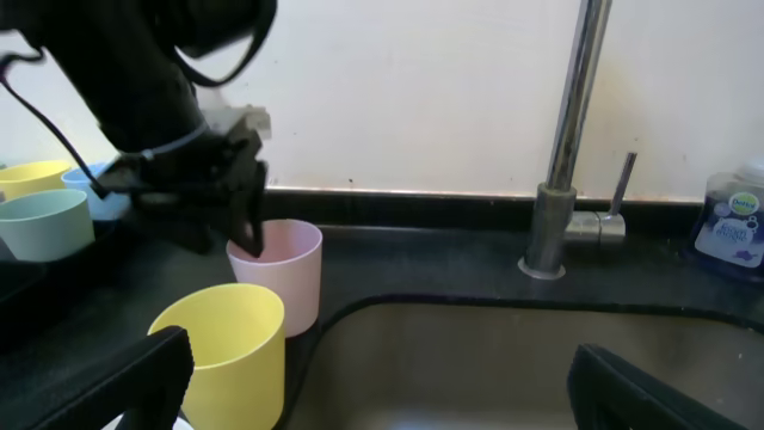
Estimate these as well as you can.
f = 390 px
Looking at the image, is the pink cup at pixel (x=284, y=270) situated on the gripper's left or right? Left
What's the lateral misalignment of the faucet at pixel (x=561, y=226) relative to the jaws? A rough figure will do. 18 cm right
sideways offset the yellow cup at pixel (x=229, y=315) vs gripper
A rough figure will do. 10 cm left
In the approach direction, what's the distance between the fingertips and the faucet at pixel (x=561, y=226)? A rough figure will do. 28 cm
How far forward of the tool tip is the pink cup at pixel (x=284, y=270), along the tool axis? A rough figure will do. 17 cm
